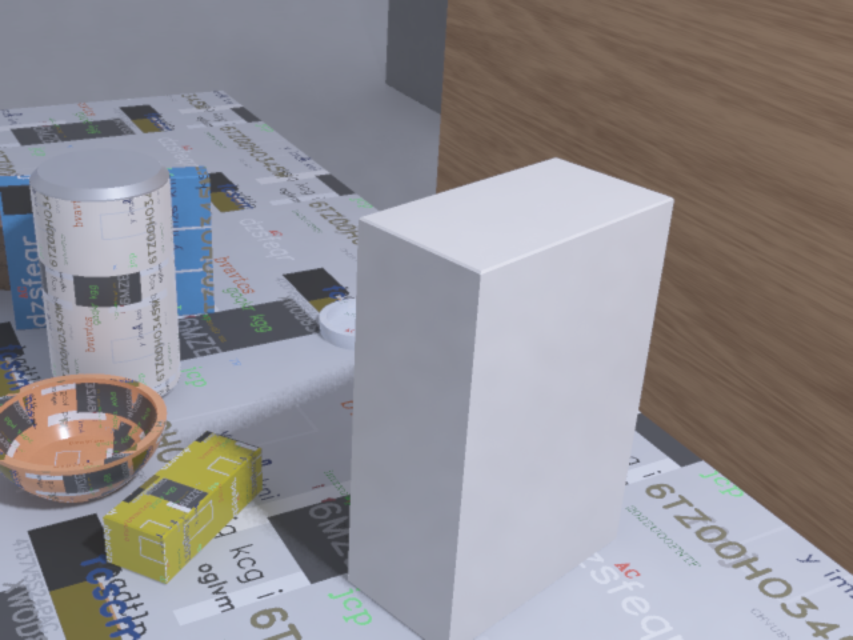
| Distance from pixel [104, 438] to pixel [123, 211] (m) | 0.11 |
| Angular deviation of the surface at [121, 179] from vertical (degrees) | 89 |
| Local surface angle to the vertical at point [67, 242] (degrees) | 0 |
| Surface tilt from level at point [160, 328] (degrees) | 90 |
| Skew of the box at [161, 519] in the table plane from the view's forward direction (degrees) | 23 |
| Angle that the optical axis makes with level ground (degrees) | 27 |
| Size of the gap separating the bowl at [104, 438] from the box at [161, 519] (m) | 0.01 |
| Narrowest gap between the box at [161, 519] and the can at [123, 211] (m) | 0.07 |
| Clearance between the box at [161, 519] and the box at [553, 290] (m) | 0.06 |
